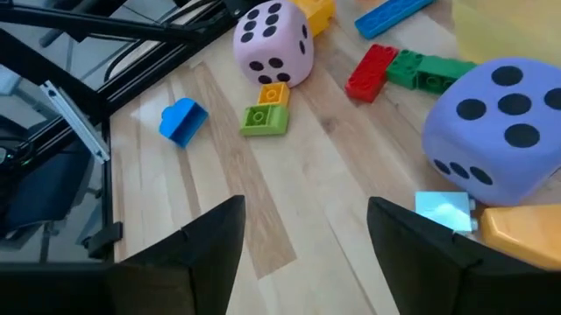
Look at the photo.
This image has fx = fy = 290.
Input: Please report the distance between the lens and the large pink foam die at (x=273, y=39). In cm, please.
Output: About 30.9 centimeters
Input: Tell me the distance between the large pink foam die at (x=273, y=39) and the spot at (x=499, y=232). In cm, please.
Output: About 26.7 centimeters
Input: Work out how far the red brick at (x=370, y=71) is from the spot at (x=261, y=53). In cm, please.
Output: About 12.2 centimeters
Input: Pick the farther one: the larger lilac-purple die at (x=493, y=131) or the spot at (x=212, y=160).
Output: The spot at (x=212, y=160)
